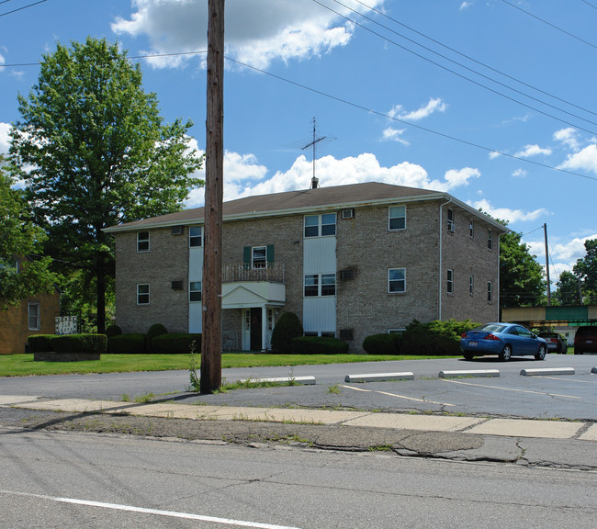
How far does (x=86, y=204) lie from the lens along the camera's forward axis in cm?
4075

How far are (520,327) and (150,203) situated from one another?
27.2 m

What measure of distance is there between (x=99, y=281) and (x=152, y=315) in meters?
6.93

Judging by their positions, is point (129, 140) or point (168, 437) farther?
point (129, 140)

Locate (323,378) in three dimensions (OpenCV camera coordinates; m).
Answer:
(0.64, 2.90, 16.48)

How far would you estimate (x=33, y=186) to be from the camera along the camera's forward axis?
138 feet

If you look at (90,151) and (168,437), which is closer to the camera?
(168,437)

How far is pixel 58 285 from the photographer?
45.2 m

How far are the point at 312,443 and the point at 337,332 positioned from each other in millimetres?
24817

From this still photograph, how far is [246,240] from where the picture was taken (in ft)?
120

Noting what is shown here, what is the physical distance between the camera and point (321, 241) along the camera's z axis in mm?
34281

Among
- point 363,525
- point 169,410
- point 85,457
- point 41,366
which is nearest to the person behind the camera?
point 363,525

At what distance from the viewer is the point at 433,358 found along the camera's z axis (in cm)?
2575

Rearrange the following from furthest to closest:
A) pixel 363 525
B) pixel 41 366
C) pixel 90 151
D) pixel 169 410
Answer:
pixel 90 151
pixel 41 366
pixel 169 410
pixel 363 525

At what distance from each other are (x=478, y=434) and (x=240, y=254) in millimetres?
28794

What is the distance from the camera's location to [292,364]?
74.3 feet

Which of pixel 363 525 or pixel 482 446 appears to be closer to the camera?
pixel 363 525

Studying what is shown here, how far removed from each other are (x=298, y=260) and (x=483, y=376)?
63.3 feet

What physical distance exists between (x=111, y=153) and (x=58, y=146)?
10.8ft

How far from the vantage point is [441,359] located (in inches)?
987

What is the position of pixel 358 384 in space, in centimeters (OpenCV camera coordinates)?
(137, 272, 1477)

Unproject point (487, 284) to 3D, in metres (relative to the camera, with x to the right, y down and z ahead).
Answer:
(10.95, 1.15, 37.69)

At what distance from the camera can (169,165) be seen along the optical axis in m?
45.4
